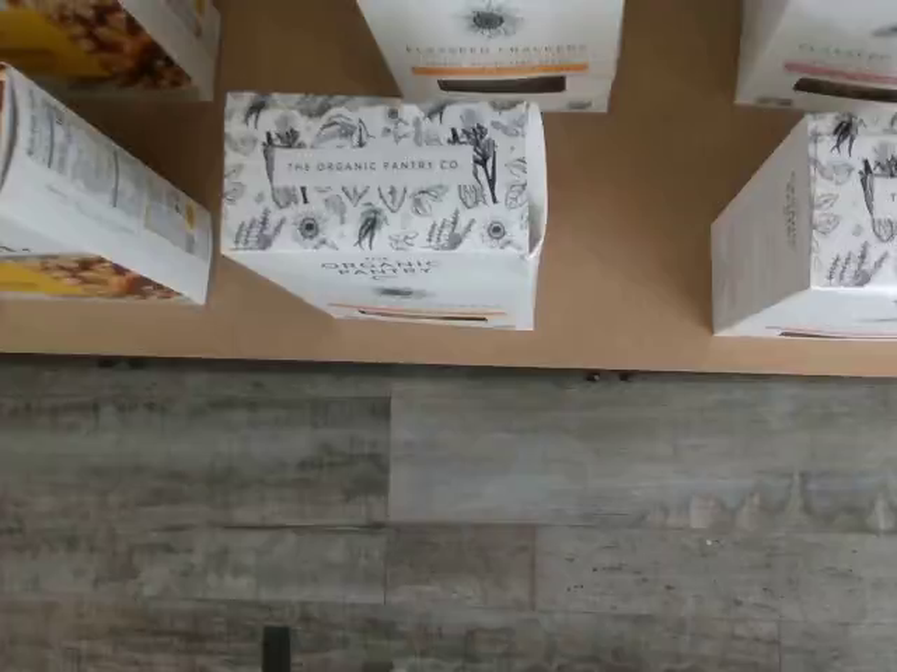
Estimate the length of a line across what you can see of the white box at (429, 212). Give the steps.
Real size ≈ 12.2 cm
Endpoints: (225, 204), (544, 217)
Size in the image = √((544 - 225)² + (217 - 204)²) = 319 px
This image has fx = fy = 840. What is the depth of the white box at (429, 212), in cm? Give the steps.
Distance from the camera = focal length × real size / size in the image = 840 × 12.2 / 319 = 32.1 cm
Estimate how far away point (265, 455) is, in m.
0.572
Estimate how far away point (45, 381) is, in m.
0.595
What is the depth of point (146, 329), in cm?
51.4
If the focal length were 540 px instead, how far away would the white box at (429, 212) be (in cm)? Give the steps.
Distance from the camera = focal length × real size / size in the image = 540 × 12.2 / 319 = 20.7 cm
